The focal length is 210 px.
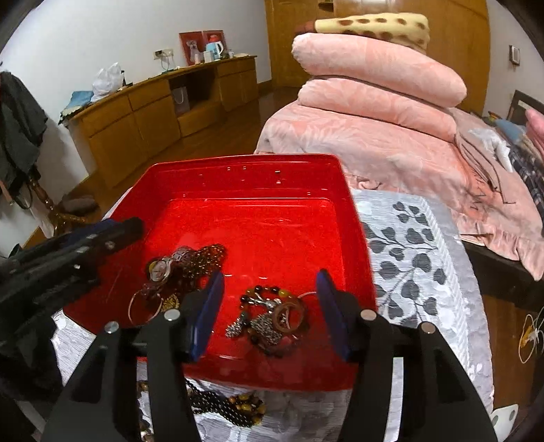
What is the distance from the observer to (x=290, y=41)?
2608 millimetres

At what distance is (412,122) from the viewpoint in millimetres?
574

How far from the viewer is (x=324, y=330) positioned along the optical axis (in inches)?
6.34

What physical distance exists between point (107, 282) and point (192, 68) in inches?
75.22

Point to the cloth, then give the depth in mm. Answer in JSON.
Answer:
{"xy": [419, 259], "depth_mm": 200}

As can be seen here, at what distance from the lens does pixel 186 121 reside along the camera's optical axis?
158.6cm

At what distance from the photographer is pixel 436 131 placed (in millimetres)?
544

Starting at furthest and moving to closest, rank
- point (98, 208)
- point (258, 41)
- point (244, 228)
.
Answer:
1. point (258, 41)
2. point (98, 208)
3. point (244, 228)

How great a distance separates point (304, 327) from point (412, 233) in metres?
0.179

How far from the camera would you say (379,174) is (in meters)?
0.551

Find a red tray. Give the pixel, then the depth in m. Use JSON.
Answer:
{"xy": [249, 168], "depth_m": 0.259}

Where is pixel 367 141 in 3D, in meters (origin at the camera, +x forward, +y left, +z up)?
(0.553, -0.281, 0.235)

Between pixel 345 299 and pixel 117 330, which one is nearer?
pixel 117 330

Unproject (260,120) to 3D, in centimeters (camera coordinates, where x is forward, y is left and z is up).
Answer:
(189.0, 11.2, 96.0)

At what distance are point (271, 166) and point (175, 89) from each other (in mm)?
1745

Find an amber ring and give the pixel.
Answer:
[287, 314]

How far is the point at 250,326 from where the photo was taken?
0.544 ft

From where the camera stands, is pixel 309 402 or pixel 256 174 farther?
pixel 256 174

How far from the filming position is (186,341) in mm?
64

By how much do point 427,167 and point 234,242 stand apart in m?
0.563
